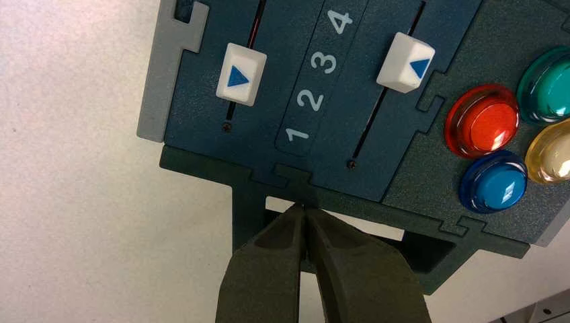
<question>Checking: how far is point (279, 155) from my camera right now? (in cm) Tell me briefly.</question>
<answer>Seen from the camera, point (279, 155) lies at a depth of 12.2 centimetres.</answer>
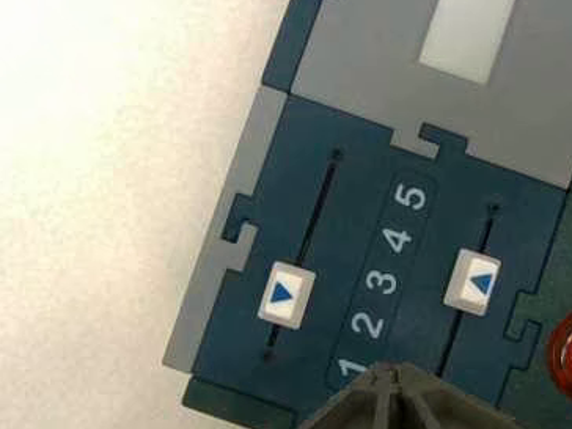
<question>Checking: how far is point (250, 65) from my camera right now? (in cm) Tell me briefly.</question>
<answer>Seen from the camera, point (250, 65) lies at a depth of 26.0 centimetres.</answer>
